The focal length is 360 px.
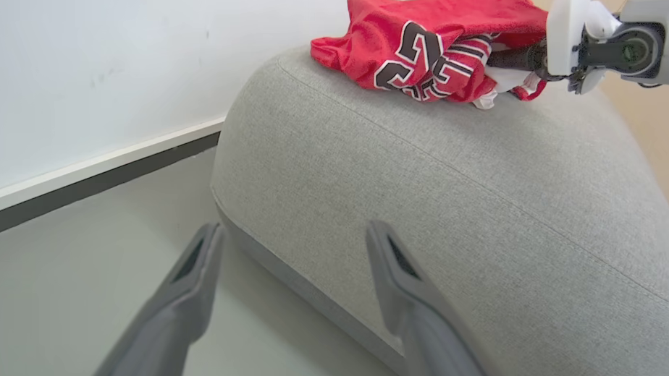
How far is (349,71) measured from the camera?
1.275 ft

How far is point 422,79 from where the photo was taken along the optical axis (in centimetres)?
38.3

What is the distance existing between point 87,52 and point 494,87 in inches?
19.98

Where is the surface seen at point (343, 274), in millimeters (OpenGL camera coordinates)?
(11, -103, -422)

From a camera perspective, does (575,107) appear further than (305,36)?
No

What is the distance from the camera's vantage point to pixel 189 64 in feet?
1.97

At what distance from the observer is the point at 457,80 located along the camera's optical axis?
1.200 ft

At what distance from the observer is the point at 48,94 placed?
41.1 centimetres

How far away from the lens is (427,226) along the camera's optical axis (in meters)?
0.36

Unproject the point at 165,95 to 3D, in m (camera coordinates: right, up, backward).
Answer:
(-0.292, 0.162, -0.589)

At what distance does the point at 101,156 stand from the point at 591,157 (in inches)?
26.46

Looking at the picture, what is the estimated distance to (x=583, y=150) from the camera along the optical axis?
432 mm

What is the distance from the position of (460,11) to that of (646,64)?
170 millimetres

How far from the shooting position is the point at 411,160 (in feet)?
1.21

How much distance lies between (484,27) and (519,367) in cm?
33.4

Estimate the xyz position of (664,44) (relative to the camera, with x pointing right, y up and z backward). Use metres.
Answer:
(0.273, 0.119, -0.318)

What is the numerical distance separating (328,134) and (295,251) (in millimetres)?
157

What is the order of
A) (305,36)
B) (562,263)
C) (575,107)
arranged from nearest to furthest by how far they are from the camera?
1. (562,263)
2. (575,107)
3. (305,36)

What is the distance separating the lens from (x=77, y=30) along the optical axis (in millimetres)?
405

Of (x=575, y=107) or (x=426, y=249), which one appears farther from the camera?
(x=575, y=107)

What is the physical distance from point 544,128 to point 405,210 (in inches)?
8.08

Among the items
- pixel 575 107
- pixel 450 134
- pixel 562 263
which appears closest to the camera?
pixel 562 263

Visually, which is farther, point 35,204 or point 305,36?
point 305,36
